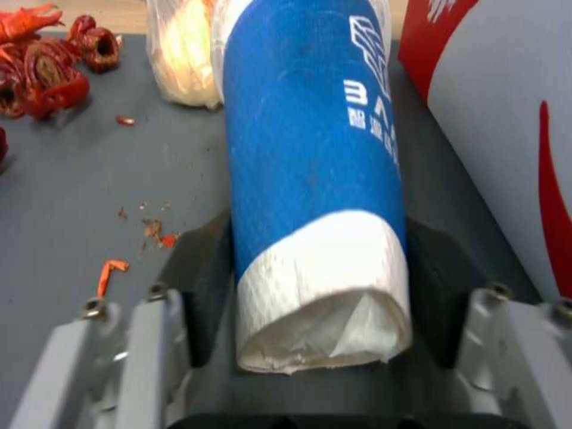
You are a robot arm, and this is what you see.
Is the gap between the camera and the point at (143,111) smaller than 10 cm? no
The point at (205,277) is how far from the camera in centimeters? 9.0 cm
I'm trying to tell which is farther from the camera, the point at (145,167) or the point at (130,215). the point at (145,167)
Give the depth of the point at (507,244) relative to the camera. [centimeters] 14.0 cm
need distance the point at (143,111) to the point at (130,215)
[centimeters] 10.0 cm
